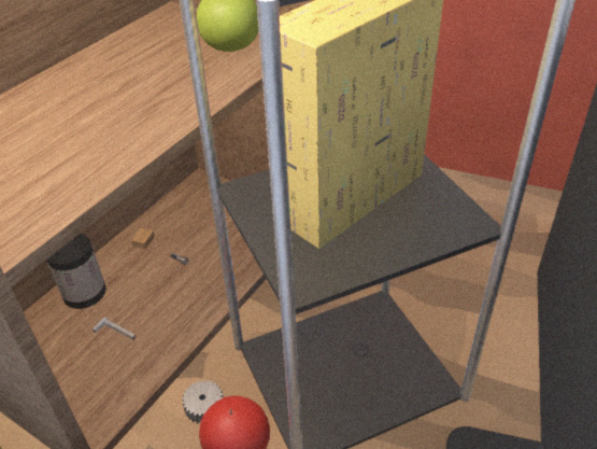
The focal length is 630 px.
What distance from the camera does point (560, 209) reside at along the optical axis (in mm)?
695

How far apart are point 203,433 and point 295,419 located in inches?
4.78

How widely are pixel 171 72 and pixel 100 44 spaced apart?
0.136m

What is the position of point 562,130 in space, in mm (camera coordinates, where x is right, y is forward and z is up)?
(416, 1005, 148)

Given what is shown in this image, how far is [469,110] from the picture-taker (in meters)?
1.041

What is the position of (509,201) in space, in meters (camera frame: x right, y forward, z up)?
(0.190, 0.571, 0.020)

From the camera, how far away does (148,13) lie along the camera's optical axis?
0.897m

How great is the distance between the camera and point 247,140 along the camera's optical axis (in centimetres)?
101.3

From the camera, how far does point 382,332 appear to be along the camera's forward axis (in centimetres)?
85.4

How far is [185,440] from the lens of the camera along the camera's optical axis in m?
0.750

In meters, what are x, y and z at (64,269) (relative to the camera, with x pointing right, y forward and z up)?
(-0.314, 0.835, -0.060)

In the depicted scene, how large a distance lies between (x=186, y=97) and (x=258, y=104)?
0.808 feet

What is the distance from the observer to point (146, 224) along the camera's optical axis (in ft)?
3.344

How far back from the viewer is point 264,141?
3.259 feet

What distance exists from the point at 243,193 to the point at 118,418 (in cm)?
32.7

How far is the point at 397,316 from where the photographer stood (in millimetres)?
874

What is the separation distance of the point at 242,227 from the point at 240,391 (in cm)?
28.0

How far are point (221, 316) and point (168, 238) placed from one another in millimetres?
188
